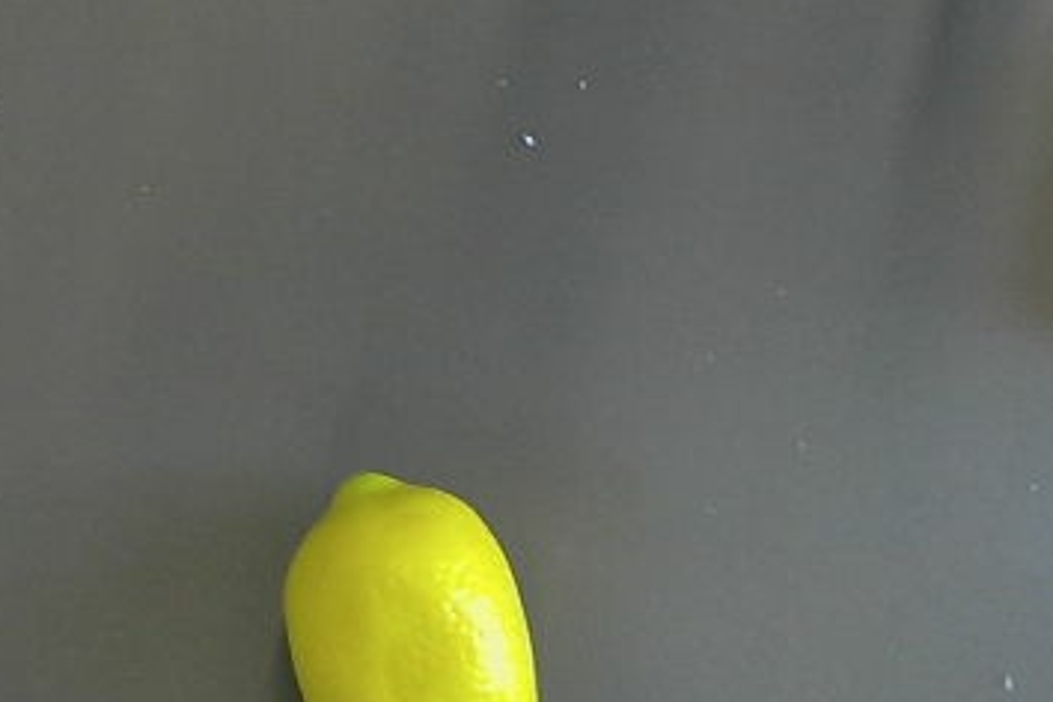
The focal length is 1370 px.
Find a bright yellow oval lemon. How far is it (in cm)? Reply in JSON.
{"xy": [409, 635], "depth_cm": 34.5}
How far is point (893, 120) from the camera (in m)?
0.416
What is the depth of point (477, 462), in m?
0.408
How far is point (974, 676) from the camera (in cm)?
39.7
